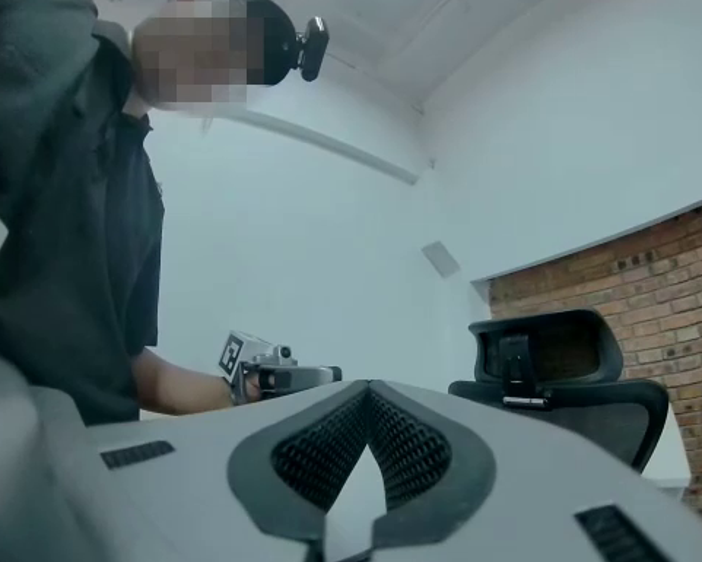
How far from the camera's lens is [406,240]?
123.9 centimetres

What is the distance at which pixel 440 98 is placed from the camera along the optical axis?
4.786ft

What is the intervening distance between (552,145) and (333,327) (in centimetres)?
142.1

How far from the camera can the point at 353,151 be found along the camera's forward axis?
1199mm

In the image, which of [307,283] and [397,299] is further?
[397,299]

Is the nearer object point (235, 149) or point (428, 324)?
point (235, 149)

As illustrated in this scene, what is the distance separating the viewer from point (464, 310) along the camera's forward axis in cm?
113.2

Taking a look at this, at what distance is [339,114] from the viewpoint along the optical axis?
1.20 meters

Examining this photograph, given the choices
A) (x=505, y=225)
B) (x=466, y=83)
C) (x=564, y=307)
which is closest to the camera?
(x=564, y=307)

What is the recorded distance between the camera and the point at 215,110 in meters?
0.86

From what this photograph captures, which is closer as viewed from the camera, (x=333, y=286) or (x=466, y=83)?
(x=333, y=286)

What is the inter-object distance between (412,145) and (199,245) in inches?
60.14

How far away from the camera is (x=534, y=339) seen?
0.33 m

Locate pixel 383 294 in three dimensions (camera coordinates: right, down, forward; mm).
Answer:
(156, 65, 1069)

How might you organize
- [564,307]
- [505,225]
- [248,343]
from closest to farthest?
1. [248,343]
2. [564,307]
3. [505,225]

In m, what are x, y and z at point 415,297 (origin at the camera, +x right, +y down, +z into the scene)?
(0.346, 0.088, 1.157)

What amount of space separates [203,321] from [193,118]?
99.5 centimetres

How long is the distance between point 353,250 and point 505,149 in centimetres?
107.5

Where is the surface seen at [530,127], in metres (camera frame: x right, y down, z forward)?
(0.983, -0.864, 0.845)

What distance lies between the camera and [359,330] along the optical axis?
0.96 m

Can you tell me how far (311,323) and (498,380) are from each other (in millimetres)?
677

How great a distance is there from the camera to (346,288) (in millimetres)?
989

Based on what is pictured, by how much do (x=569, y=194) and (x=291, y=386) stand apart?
128.9 cm
